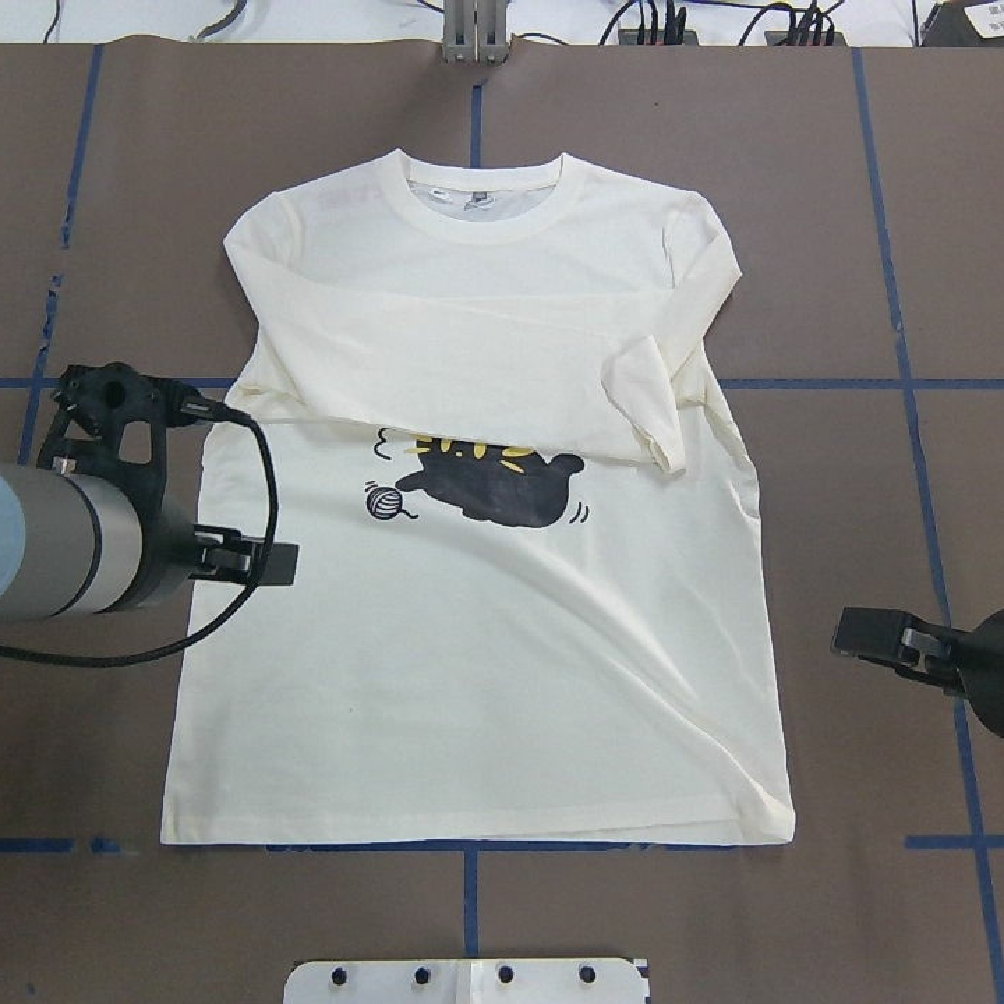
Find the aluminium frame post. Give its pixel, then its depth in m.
(474, 31), 0.989 m
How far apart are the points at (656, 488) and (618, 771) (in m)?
0.24
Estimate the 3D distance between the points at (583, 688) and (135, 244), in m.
0.60
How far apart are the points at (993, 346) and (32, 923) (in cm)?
96.0
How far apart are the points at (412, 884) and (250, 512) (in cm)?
33.8
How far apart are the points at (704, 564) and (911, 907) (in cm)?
30.5
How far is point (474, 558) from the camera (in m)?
0.83
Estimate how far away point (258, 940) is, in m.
0.73
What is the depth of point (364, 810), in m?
0.76
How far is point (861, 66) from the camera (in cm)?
103.7
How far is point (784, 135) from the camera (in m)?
1.01
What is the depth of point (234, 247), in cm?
92.4
